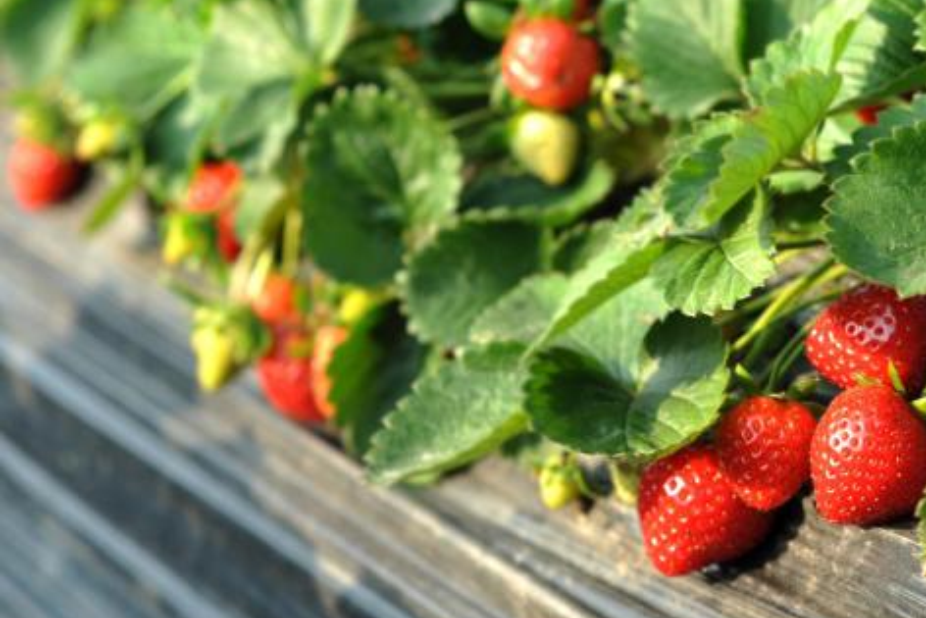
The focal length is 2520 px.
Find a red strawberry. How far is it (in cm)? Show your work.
Location: (870, 458)
Opposite edges: (854, 522), (887, 389)
Size in pixels = sqrt((887 - 854)^2 + (522 - 389)^2) = 137 px
True size ≈ 3.8 cm
Distance from the camera = focal length * true size / size in pixels = 2520 * 3.8 / 137 = 69.9 cm
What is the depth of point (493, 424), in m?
0.767
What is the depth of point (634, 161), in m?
0.877
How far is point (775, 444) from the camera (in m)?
0.715
